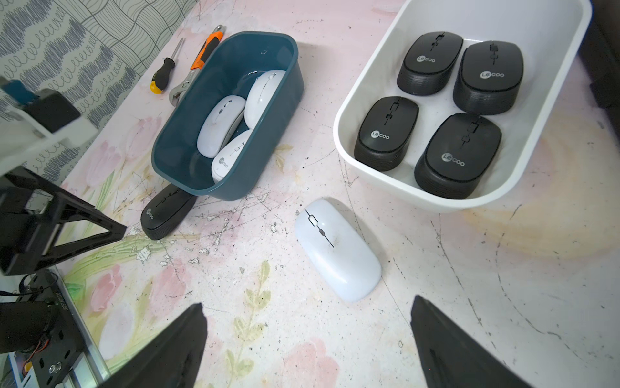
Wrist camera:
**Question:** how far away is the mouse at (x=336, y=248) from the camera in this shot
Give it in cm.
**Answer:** 22.8

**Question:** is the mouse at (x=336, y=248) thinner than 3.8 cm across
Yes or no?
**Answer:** No.

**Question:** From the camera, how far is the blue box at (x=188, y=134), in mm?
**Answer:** 352

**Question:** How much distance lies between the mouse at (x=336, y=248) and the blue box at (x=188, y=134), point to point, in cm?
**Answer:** 29.2

